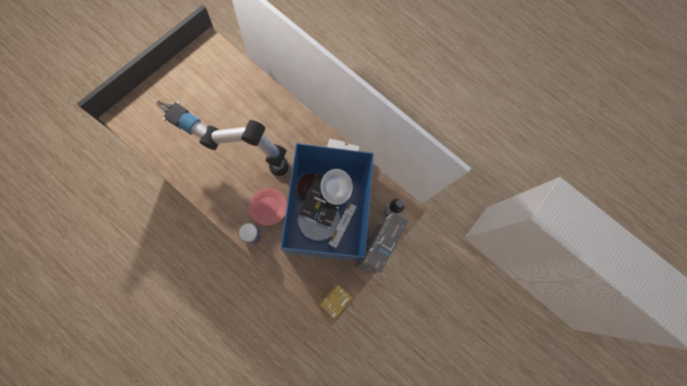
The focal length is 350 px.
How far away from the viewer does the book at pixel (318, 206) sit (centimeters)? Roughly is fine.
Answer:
135
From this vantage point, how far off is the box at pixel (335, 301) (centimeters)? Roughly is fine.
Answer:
125
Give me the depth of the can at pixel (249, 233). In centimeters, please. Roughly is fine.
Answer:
134
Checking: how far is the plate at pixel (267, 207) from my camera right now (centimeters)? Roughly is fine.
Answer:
147
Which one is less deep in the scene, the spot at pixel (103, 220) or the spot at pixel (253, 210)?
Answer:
spot at pixel (253, 210)
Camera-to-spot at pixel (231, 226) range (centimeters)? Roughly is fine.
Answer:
144
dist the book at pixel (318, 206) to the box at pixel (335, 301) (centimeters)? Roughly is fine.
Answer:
36
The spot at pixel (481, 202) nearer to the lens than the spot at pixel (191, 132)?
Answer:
No
